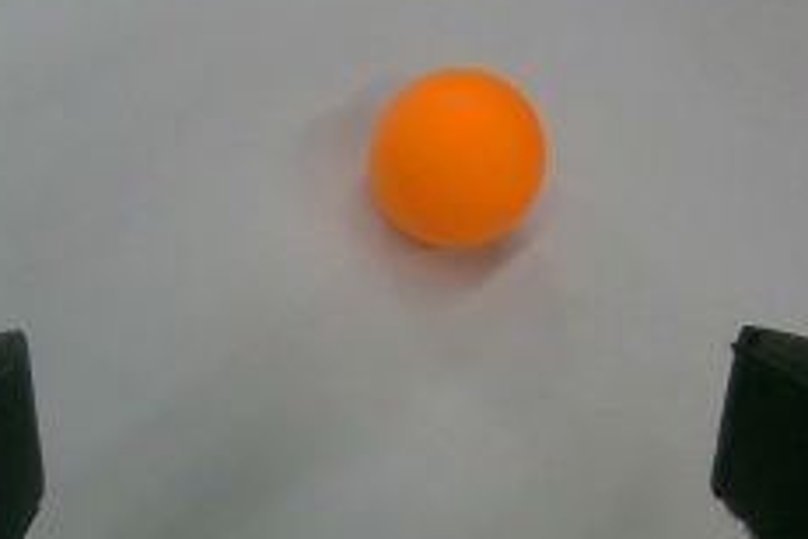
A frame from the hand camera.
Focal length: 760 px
Question: What is the depth value of the orange ball in inches?
Answer: 6.3 inches from the camera.

Question: Width across the orange ball, please. I need it in inches.
Answer: I'd estimate 1.5 inches.

